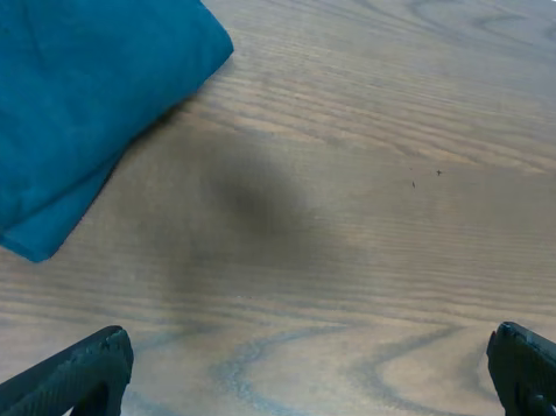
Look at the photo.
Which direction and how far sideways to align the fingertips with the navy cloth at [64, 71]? 17.2 centimeters left.
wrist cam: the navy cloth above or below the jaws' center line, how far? 4.4 centimeters up.
